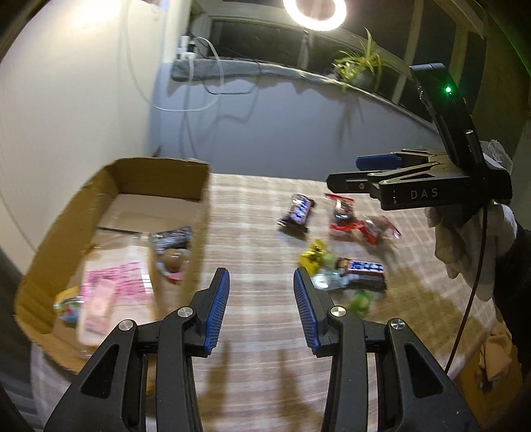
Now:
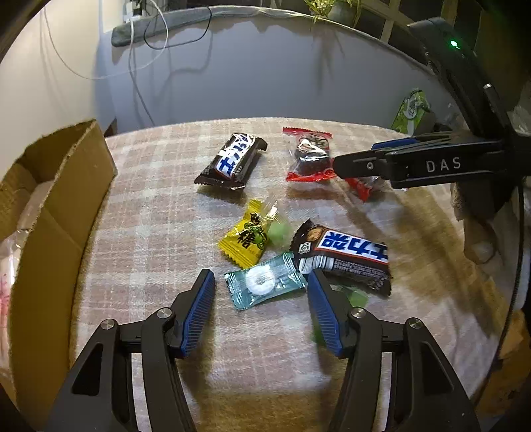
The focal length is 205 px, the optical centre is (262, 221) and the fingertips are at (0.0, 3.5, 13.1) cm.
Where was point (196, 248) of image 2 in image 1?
[283, 262]
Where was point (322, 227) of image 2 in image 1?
[347, 259]
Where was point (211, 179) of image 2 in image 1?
[288, 223]
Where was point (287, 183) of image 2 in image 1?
[328, 230]
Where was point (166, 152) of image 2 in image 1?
[248, 198]
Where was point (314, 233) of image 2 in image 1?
[344, 262]
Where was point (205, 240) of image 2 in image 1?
[287, 259]
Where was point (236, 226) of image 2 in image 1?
[306, 252]
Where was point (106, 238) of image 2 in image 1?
[217, 250]
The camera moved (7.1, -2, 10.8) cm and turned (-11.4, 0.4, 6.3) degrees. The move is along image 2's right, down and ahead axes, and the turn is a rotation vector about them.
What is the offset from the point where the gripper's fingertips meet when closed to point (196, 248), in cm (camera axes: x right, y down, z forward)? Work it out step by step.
Match in image 1: (283, 262)
Lens distortion: small
Without the rotation = (283, 262) rotated by (11.4, -0.4, -6.3) degrees = (283, 218)
Parallax in x = 283 - 196 = 87 px
Pixels from centre = 283 - 262 = 21 px
Depth = (focal length · move right - pixels from centre · move ahead) / parallax = (205 · 7.1 - 21 · 10.8) / 87 = (1455.5 - 226.8) / 87 = 1228.7 / 87 = 14.1 cm
Right of the camera ≈ -4.7 cm
Down from the camera ≈ 1.9 cm
Offset = (right, down, depth) - fingertips = (-4.7, 1.9, 14.1) - (0.0, 3.5, 13.1) = (-4.7, -1.6, 1.0) cm
Would closing now pinch that exact spot? maybe
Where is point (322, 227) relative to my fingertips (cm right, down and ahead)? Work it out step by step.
Match in image 1: (347, 259)
Lens distortion: too large to triangulate
Depth by eye ≈ 13.8 cm
Right of the camera ≈ 4.2 cm
Down from the camera ≈ 0.5 cm
Offset = (right, down, depth) - fingertips = (4.2, 0.5, 13.8) - (0.0, 3.5, 13.1) = (4.2, -3.0, 0.7) cm
Would closing now pinch that exact spot? no
